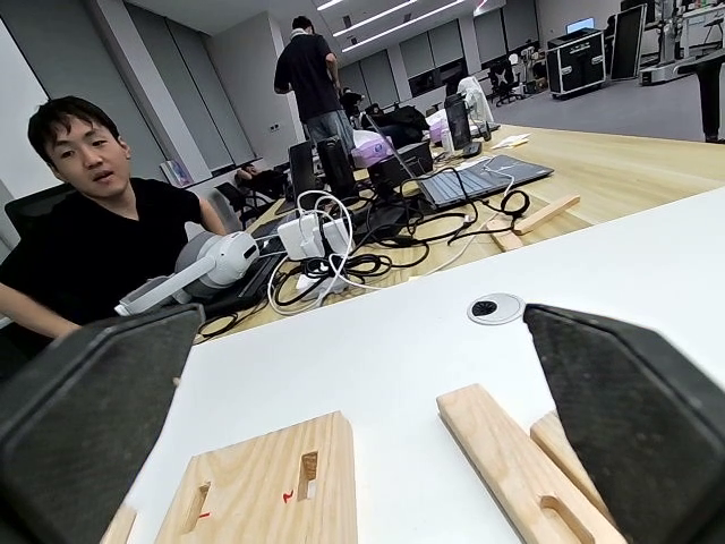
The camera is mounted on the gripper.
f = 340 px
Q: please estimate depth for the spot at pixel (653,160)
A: 23.3 inches
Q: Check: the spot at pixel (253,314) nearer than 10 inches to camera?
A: No
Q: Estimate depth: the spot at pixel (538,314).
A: 3.5 inches
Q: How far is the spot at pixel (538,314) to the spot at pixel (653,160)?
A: 28.3 inches
